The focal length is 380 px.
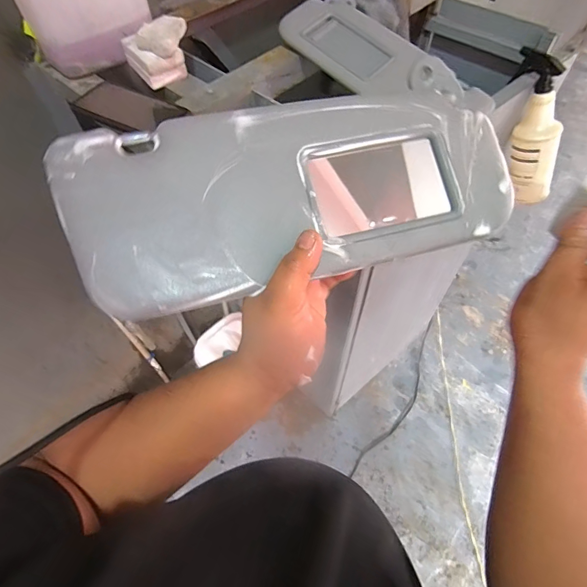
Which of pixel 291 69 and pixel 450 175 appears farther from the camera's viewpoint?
pixel 291 69

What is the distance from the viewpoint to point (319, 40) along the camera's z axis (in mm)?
649

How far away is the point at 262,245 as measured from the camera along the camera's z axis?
0.298 metres

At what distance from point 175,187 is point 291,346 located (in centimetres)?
15.3

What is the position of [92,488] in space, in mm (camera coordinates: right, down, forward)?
(-170, 165, 322)

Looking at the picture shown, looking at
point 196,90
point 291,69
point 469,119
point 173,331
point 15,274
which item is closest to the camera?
point 469,119

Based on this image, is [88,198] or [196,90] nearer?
[88,198]

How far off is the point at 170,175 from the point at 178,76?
41.7 centimetres

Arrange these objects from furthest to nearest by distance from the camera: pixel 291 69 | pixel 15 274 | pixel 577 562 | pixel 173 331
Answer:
pixel 173 331, pixel 15 274, pixel 291 69, pixel 577 562

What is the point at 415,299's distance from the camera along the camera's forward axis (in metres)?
1.173

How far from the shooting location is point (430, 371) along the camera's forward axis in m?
1.637

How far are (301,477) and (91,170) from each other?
0.347 m

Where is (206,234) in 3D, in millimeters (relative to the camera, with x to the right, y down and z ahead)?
(-67, -45, 294)

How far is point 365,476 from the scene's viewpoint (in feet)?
4.650

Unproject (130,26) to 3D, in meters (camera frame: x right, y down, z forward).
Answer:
(-0.269, -0.440, 0.631)

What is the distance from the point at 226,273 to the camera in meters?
0.293

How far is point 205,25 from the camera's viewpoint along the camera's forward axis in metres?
0.813

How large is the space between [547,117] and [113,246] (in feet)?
2.672

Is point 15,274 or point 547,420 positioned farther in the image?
point 15,274

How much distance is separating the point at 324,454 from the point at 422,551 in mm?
453

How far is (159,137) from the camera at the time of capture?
1.001ft

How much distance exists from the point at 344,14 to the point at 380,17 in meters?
0.096

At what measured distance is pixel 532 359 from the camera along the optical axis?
29.0 centimetres
